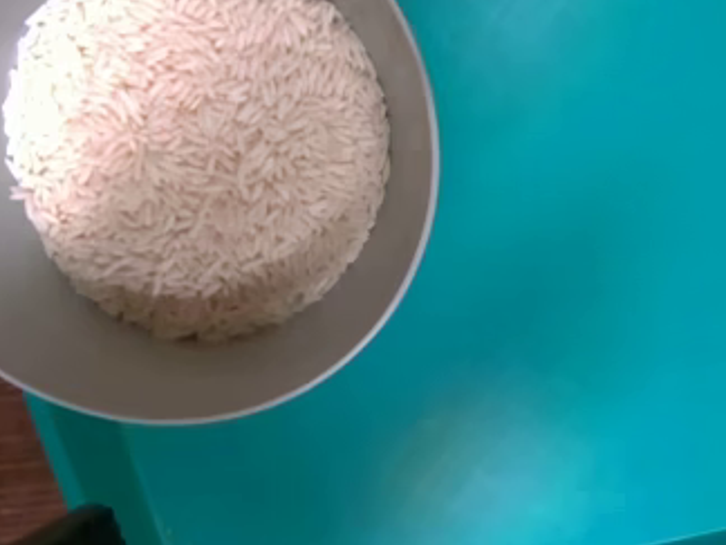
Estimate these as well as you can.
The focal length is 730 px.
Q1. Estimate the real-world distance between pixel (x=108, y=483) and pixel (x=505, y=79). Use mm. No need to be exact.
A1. approx 162 millimetres

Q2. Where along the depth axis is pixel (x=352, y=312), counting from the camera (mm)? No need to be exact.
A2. About 181 millimetres.

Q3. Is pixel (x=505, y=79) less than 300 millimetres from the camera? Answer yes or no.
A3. yes

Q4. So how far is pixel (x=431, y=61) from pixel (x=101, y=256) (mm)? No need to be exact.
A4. Roughly 100 millimetres in a straight line.

